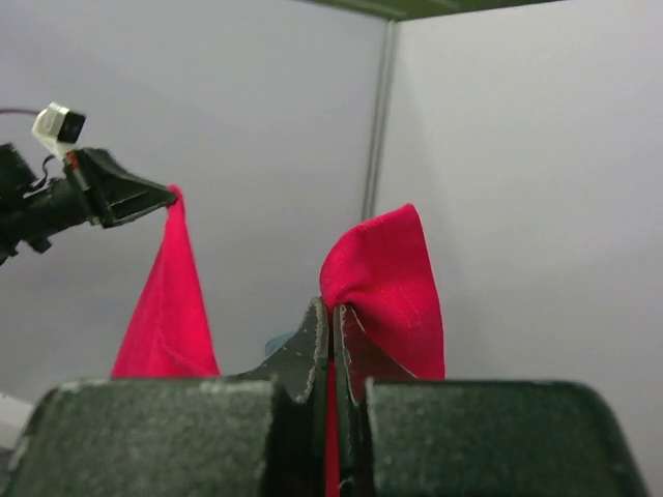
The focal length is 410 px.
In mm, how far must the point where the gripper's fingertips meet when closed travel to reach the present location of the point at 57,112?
513

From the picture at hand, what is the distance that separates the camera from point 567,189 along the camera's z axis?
745 mm

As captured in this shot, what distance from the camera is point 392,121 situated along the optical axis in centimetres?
110.1

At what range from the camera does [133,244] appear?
884 mm

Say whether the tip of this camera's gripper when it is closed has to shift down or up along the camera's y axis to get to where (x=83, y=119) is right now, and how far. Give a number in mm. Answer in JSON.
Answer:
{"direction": "up", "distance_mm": 191}

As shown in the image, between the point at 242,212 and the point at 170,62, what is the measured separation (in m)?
0.357

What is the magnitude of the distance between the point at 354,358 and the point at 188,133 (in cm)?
88.5

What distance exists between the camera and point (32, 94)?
0.704 metres

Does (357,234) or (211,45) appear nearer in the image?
(357,234)

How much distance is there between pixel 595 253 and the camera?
719 mm

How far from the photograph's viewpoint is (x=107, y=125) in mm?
780

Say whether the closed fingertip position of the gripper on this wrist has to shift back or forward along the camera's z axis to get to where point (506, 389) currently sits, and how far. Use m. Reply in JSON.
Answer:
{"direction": "back", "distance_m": 0.115}

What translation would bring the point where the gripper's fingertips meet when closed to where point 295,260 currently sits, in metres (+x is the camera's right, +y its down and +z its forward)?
(-0.109, 0.002, 0.986)

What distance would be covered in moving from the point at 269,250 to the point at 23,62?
2.028ft

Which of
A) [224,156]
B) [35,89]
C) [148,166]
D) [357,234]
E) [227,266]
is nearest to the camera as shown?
[357,234]

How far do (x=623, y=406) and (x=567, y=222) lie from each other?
1.127 feet

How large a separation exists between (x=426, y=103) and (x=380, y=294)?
944 millimetres

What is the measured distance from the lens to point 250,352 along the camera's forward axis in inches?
45.72

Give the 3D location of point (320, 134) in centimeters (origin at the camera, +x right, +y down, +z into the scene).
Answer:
(-3.8, -30.3, 103.5)

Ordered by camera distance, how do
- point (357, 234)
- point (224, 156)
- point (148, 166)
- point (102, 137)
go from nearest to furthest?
point (357, 234) < point (102, 137) < point (148, 166) < point (224, 156)

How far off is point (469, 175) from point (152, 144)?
0.689m

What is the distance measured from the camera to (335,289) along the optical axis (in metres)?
0.142

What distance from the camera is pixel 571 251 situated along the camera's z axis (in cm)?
75.3

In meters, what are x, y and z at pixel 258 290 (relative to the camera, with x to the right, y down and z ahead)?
(-0.209, 0.102, 1.102)

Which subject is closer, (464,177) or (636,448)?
(636,448)

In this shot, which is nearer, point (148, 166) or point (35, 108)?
point (35, 108)

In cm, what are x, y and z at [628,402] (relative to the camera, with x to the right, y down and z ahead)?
(51.7, 26.4, 70.8)
